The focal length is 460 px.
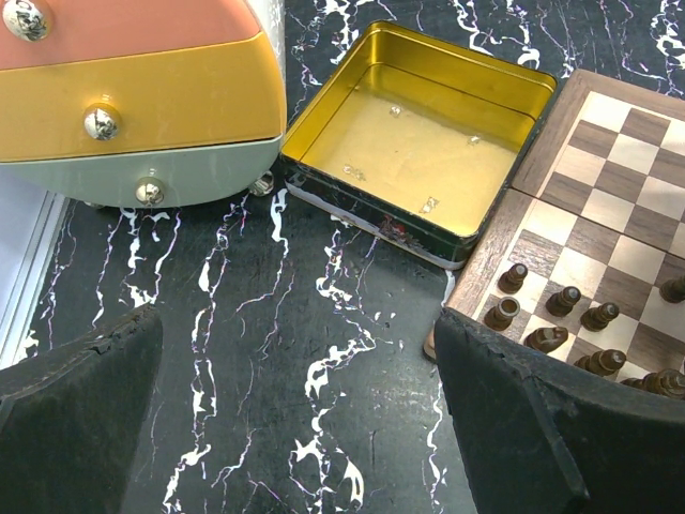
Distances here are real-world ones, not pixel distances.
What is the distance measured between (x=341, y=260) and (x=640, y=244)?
21.7 cm

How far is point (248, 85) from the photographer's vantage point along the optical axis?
274 millimetres

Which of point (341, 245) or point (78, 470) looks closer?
point (78, 470)

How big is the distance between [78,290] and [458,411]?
361mm

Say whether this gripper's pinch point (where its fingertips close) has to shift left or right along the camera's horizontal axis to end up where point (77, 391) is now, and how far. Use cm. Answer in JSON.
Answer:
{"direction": "left", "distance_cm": 3.8}

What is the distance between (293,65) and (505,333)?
0.33 meters

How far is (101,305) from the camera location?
14.68 inches

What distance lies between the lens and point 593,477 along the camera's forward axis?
2.81 inches

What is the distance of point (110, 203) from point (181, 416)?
0.18m

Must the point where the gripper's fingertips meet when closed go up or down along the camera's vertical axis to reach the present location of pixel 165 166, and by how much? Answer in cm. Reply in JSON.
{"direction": "up", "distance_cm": 8.6}

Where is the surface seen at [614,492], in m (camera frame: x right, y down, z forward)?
(0.038, 0.033, 0.067)

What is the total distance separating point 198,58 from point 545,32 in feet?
1.23

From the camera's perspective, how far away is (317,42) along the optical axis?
0.49 metres

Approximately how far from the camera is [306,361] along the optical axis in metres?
0.35

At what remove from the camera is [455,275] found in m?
0.37

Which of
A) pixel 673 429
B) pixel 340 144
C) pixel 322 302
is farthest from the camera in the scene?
pixel 340 144

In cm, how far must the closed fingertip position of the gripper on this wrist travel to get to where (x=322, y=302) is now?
21.8

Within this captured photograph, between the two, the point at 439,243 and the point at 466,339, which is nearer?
the point at 466,339

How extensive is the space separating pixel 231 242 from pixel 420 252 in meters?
0.16

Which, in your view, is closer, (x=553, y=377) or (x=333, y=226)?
(x=553, y=377)

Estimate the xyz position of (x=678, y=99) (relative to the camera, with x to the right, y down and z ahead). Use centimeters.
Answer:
(27.3, -12.9, 40.0)

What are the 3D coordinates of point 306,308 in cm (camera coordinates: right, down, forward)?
(-2.9, 4.1, 36.5)

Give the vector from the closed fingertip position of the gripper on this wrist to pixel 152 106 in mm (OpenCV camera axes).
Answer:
(-104, -113, 131)

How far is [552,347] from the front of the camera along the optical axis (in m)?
0.30

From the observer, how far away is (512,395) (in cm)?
9.7

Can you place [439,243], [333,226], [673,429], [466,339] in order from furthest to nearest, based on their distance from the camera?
1. [333,226]
2. [439,243]
3. [466,339]
4. [673,429]

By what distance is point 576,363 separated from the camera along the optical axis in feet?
1.03
